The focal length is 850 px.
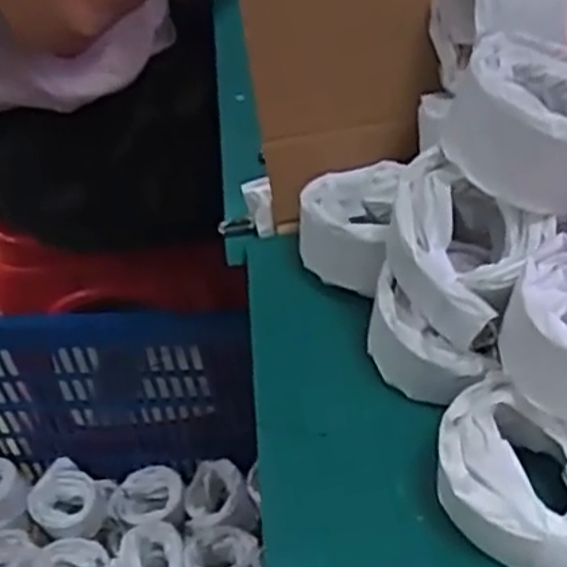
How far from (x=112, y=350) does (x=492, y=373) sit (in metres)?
0.73

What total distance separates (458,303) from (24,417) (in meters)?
0.93

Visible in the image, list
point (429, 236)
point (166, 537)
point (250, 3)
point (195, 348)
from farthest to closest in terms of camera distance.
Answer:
1. point (166, 537)
2. point (195, 348)
3. point (250, 3)
4. point (429, 236)

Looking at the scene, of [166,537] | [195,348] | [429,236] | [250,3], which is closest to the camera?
[429,236]

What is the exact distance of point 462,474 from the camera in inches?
16.34

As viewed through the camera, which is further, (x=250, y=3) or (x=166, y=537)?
(x=166, y=537)

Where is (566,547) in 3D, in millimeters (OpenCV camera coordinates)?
(133, 124, 383)

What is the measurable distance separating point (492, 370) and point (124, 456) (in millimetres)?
922

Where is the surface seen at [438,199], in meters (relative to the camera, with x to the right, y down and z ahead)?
(0.088, -0.048, 0.478)

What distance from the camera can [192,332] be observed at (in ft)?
3.50

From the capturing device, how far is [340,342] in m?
0.56

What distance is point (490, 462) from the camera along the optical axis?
0.41 metres

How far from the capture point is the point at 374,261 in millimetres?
534

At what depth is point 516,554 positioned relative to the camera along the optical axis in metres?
0.40

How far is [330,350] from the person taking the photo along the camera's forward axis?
0.56 m

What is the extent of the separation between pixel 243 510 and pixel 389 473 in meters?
0.75

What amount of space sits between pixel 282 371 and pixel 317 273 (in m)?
0.07

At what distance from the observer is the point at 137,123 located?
1016 millimetres

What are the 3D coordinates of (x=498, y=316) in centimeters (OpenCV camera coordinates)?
(11.3, 1.7, 43.9)

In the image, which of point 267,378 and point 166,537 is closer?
point 267,378

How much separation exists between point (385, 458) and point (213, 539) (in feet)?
2.46

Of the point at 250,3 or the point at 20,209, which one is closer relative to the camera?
the point at 250,3

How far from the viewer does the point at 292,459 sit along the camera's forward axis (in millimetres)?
516
